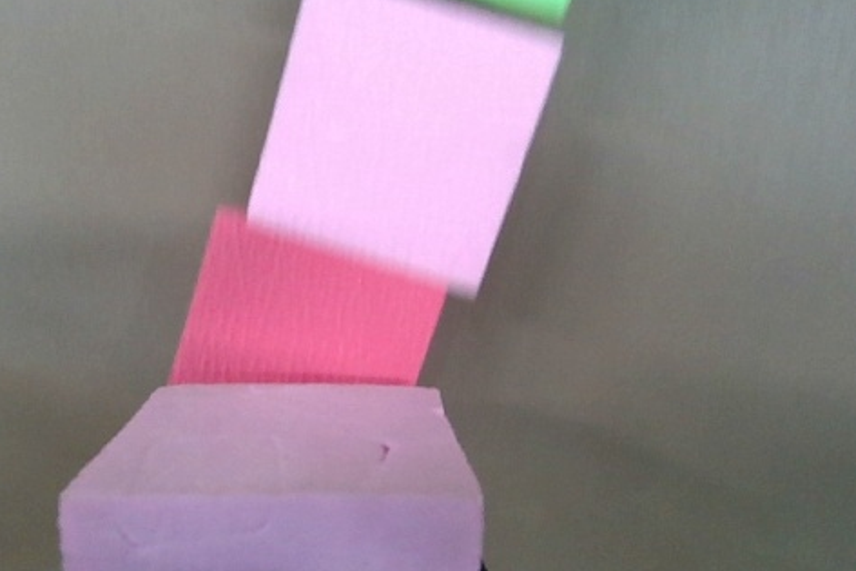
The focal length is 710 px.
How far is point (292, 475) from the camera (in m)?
0.112
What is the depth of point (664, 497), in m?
0.240
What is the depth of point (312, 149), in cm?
16.5
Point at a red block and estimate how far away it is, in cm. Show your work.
Location: (285, 310)
Opposite edges: (195, 293), (424, 357)
Size in pixels = sqrt((424 - 195)**2 + (357 - 293)**2) = 238 px
Actual size ~ 5.9 cm
Distance from the camera = focal length * actual size / size in pixels = 710 * 5.9 / 238 = 17.6 cm
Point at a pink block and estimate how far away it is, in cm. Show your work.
Location: (414, 89)
Opposite edges: (280, 90), (520, 166)
Size in pixels = sqrt((520 - 280)**2 + (166 - 90)**2) = 252 px
Actual size ~ 5.8 cm
Distance from the camera = focal length * actual size / size in pixels = 710 * 5.8 / 252 = 16.3 cm
